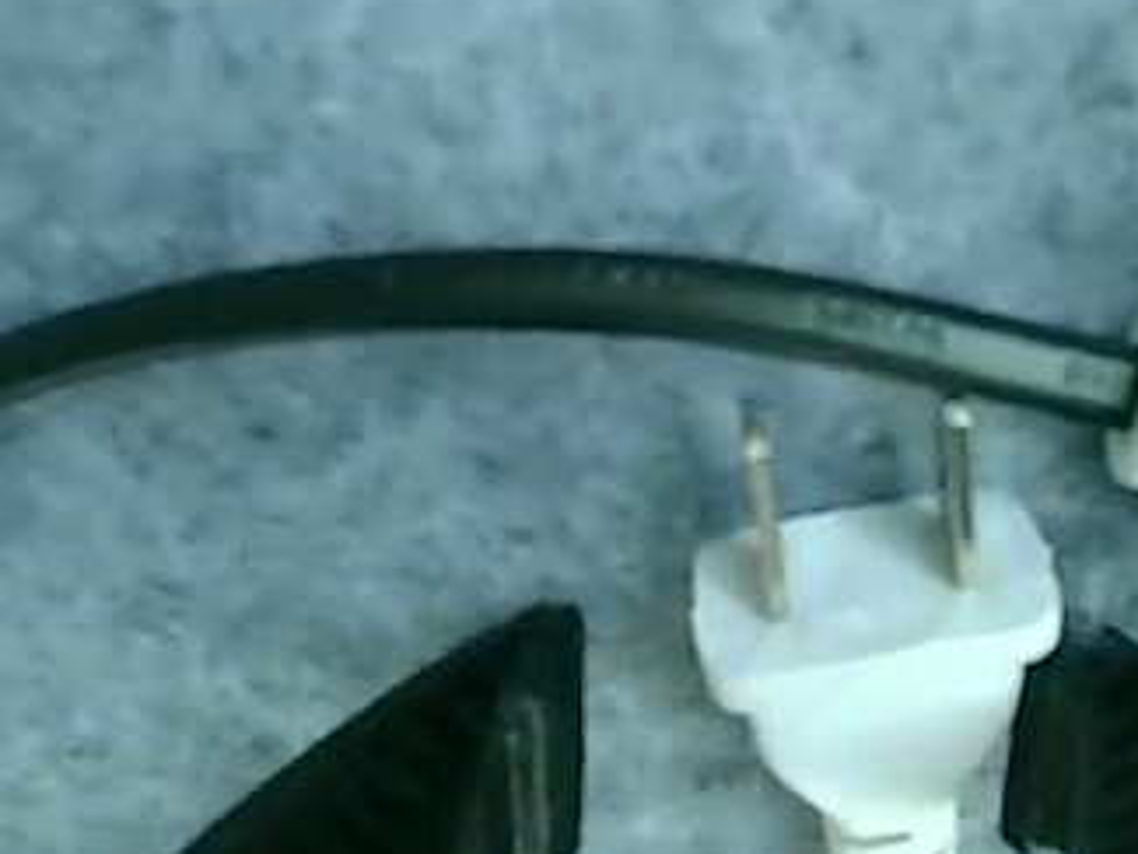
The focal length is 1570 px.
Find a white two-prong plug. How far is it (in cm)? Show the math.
Position in the image: (870, 635)
Opposite edges: (712, 692), (1023, 670)
Apparent size = √((1023 - 712)² + (692 - 670)²) = 312 px
True size ≈ 2.1 cm
Distance = focal length × true size / apparent size = 1570 × 2.1 / 312 = 10.6 cm
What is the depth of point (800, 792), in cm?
11.1
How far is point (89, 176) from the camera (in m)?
0.098
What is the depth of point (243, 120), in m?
0.096
